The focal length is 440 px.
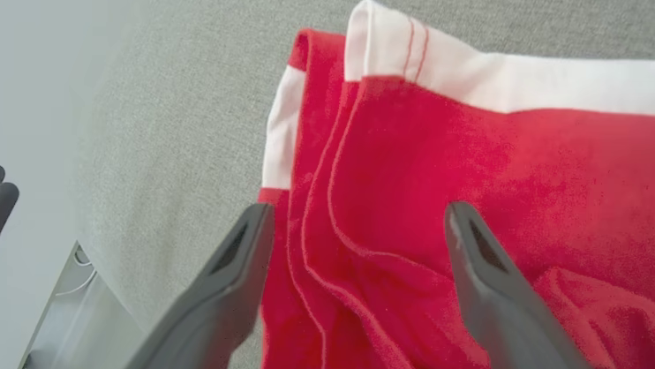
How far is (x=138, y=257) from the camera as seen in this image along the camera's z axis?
1.066 ft

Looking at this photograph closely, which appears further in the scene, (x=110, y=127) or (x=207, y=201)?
(x=110, y=127)

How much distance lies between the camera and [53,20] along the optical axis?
0.78m

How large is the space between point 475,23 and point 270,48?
13.2cm

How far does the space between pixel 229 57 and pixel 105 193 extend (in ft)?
0.59

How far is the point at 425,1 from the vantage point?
191 mm

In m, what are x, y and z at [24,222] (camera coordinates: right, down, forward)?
(-0.556, 0.068, 0.842)

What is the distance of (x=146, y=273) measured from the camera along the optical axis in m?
0.31

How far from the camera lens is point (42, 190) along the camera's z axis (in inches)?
33.23

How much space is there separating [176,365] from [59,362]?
1.13 m

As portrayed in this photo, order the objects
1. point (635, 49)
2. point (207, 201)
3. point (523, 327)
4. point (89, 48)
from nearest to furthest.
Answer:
point (523, 327) < point (635, 49) < point (207, 201) < point (89, 48)

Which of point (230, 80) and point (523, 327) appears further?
point (230, 80)

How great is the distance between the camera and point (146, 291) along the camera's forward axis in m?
0.31

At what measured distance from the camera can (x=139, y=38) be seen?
0.42 m

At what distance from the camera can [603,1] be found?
0.456 ft

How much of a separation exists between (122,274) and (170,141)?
0.355 ft

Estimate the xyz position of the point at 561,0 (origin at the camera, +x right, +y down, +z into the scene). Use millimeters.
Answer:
(87, -68, 149)

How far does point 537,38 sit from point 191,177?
22.5 centimetres

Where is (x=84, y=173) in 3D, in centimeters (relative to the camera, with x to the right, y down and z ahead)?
(-23.1, -1.1, 43.2)

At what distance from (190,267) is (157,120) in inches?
5.13

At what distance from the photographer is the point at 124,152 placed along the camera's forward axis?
0.37 metres

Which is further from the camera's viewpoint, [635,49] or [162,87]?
[162,87]

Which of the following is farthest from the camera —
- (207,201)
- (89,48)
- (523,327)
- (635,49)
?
(89,48)
